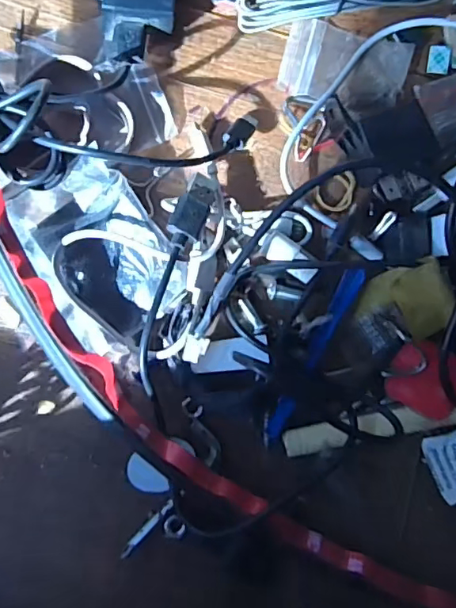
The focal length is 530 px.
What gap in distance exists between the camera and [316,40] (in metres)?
0.25

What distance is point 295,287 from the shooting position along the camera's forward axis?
0.820 ft

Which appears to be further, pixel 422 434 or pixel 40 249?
pixel 422 434

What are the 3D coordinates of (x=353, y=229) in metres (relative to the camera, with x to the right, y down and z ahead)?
(0.056, -0.035, 0.250)

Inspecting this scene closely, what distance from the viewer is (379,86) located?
25.3 cm

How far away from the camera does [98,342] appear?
0.24m

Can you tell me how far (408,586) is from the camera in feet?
0.81

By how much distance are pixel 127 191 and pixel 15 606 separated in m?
0.19

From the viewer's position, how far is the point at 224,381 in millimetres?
247

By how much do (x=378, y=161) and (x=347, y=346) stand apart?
8.5 centimetres

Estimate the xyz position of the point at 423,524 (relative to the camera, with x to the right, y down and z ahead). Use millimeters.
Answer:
(86, 97, 260)

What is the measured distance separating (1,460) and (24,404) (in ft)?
0.09

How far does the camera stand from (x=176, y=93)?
9.84 inches

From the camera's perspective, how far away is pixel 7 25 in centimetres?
24.0

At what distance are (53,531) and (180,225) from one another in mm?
146

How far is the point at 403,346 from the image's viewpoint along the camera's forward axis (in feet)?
0.83

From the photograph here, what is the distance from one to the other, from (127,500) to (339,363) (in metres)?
0.11

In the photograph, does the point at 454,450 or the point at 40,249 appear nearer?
the point at 40,249

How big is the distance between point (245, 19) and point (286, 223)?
0.328 ft

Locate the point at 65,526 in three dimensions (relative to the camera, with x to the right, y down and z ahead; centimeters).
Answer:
(-7.3, 9.7, 24.0)
